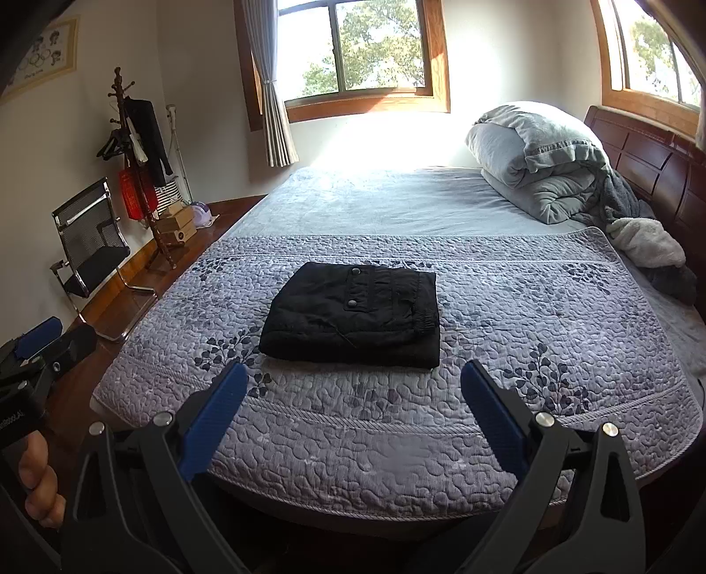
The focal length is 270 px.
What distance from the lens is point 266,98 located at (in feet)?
5.420

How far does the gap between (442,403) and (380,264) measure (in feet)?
1.432

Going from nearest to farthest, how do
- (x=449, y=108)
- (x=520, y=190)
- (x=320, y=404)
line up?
1. (x=320, y=404)
2. (x=520, y=190)
3. (x=449, y=108)

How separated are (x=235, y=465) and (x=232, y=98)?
2.612 metres

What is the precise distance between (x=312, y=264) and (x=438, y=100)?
74.09 inches

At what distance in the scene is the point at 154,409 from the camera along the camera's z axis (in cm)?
39.8

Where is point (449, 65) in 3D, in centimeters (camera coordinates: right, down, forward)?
(72.6, -170.7, 143.5)

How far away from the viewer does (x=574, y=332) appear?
44.1 cm

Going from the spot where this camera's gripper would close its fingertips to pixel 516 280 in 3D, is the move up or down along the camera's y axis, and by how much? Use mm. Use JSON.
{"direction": "up", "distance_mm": 62}

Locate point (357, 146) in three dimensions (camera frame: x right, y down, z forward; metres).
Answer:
(0.026, -1.156, 1.978)

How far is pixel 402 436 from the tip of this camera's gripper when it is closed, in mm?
310

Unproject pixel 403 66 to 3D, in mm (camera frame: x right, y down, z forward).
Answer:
(392, -1772, 1575)

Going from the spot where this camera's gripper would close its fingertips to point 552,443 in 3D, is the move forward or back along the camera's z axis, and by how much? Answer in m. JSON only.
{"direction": "back", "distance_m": 0.074}

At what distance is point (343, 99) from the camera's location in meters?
1.769

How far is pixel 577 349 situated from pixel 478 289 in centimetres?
28.4

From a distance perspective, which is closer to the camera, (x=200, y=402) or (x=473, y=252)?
(x=200, y=402)

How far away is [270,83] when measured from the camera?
5.135 feet

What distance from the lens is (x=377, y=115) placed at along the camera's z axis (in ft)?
5.905

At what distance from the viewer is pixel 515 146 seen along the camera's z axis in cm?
86.2

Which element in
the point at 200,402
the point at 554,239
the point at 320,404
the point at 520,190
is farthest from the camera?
the point at 520,190

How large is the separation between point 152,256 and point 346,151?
1.960 m

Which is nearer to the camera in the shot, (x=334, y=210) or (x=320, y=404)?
(x=320, y=404)

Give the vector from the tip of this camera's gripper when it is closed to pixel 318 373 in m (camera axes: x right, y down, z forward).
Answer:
(-0.064, 0.112, 0.335)

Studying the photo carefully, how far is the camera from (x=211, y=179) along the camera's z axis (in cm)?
230.9

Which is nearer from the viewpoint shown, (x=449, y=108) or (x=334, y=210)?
(x=334, y=210)

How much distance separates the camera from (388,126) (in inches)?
72.43

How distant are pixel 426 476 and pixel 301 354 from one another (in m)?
0.292
